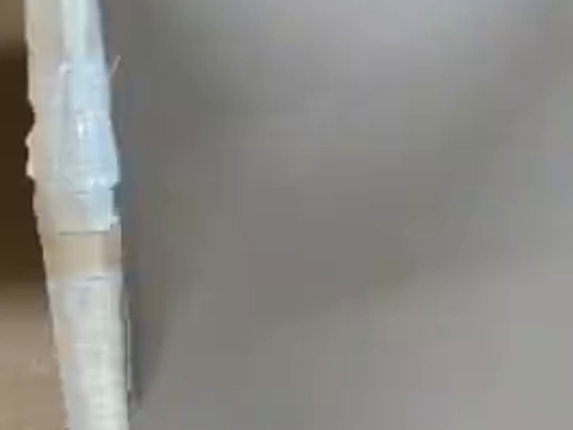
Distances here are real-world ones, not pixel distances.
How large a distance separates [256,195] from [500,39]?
129 mm

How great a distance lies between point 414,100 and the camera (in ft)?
1.229

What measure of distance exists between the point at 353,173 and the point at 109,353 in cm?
22.9

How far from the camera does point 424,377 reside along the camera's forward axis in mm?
373

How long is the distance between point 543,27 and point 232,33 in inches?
5.45

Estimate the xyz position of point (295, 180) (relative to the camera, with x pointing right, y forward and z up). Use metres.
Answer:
(0.003, 0.364, 0.015)

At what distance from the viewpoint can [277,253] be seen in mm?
362

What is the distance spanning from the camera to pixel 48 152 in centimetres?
14.5

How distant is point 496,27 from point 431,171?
0.233ft

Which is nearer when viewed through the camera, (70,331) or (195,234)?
(70,331)

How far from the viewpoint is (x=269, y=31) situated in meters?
0.363

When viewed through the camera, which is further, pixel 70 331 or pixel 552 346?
pixel 552 346

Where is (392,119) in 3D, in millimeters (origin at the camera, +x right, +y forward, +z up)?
(45, 373, 42)

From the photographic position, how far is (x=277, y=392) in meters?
0.361

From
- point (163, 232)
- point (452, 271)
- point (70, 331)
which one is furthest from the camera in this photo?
point (452, 271)

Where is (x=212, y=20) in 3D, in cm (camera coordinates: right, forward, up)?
(-3.2, 35.8, 8.4)

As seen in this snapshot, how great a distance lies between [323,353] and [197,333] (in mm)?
54

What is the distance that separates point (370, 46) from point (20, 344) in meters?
0.196

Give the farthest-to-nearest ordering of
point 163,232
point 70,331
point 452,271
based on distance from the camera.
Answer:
point 452,271
point 163,232
point 70,331

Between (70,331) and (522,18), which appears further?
(522,18)

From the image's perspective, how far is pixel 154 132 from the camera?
0.352 metres

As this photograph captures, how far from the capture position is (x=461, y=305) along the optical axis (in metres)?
0.377

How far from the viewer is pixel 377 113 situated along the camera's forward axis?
37.1cm
